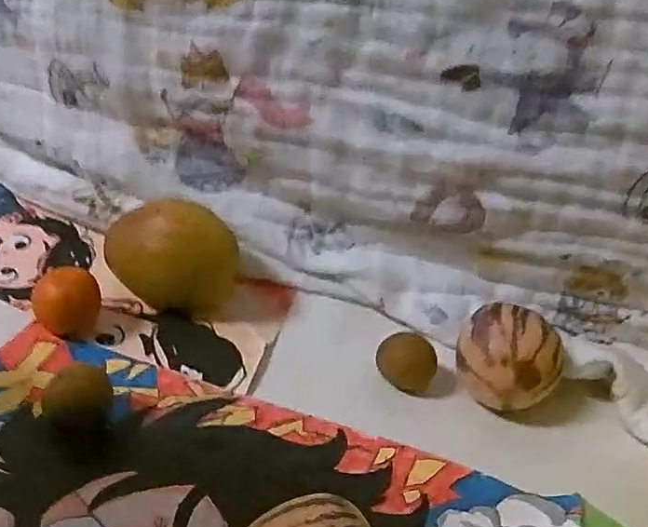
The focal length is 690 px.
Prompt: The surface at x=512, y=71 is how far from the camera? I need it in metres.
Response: In this image, the depth of the surface at x=512, y=71 is roughly 0.307 metres.

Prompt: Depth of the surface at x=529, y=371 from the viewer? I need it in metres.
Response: The distance from the camera to the surface at x=529, y=371 is 0.302 metres.

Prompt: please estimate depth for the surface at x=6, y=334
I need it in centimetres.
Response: The camera is separated from the surface at x=6, y=334 by 30.5 centimetres.

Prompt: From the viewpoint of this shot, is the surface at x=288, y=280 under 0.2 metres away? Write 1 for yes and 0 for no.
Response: 0

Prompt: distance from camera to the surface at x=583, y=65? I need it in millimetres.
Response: From the viewpoint of this photo, the surface at x=583, y=65 is 295 millimetres away.

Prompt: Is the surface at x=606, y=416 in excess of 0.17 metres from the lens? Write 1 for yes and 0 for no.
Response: 1

